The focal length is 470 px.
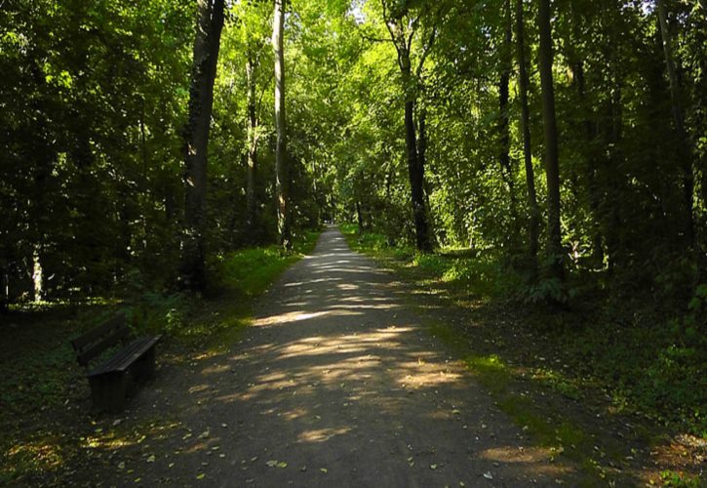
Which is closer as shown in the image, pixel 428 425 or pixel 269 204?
pixel 428 425

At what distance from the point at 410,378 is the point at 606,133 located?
20.1 ft

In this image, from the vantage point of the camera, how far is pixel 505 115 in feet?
33.9

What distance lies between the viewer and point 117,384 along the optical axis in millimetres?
5320

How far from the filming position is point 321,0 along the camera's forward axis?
1933cm

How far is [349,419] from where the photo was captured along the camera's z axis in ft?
15.3

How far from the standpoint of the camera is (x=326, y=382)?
18.5ft

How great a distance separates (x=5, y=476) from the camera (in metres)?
3.92

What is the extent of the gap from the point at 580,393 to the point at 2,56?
1075 centimetres

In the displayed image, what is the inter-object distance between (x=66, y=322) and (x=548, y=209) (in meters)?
9.32

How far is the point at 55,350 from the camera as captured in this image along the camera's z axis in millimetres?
7281

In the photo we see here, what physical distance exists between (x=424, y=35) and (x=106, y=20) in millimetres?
10220

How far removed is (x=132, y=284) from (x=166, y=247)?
4.24 feet

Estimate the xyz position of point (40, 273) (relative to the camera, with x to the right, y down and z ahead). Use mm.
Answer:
(-7566, 719, 11273)

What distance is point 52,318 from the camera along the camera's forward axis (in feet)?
31.4

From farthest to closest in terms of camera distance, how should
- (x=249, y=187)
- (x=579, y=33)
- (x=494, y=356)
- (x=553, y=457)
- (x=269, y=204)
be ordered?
(x=269, y=204) > (x=249, y=187) > (x=579, y=33) > (x=494, y=356) > (x=553, y=457)

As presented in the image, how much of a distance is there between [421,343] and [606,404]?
8.65 ft

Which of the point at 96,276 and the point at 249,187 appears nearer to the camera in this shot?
the point at 96,276

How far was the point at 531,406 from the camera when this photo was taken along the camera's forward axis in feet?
16.1

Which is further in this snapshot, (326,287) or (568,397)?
(326,287)

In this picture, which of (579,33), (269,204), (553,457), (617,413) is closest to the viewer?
(553,457)

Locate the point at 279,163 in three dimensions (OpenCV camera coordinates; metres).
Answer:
(-3.35, -3.63, 21.06)

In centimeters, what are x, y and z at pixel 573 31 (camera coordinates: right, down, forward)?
(454, -437, 960)
